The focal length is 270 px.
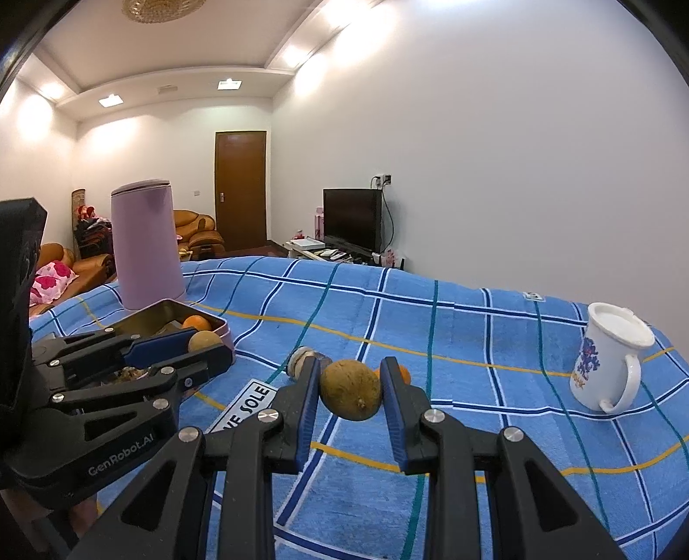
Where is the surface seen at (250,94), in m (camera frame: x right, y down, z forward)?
(-1.579, -3.144, 3.504)

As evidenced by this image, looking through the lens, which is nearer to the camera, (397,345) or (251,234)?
(397,345)

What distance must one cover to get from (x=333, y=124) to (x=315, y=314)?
2497 millimetres

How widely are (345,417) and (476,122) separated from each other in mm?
1532

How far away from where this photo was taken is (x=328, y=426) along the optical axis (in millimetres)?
193

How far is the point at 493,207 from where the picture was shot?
3.823 feet

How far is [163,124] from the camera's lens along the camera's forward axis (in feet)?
9.804

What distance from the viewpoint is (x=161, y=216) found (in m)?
0.363

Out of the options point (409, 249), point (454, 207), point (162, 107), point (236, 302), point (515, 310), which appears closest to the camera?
point (515, 310)

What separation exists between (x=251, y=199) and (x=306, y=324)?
4.323 metres

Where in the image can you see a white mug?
(608, 362)

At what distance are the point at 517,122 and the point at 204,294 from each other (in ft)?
4.697

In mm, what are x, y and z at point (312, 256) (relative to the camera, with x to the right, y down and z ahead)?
(-257, -187, 2112)

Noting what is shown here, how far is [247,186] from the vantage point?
4.042 metres

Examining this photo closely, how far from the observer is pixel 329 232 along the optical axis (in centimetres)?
231.6

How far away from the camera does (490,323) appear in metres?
0.303

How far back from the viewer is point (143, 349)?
12.4cm

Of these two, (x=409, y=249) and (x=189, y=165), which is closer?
(x=409, y=249)
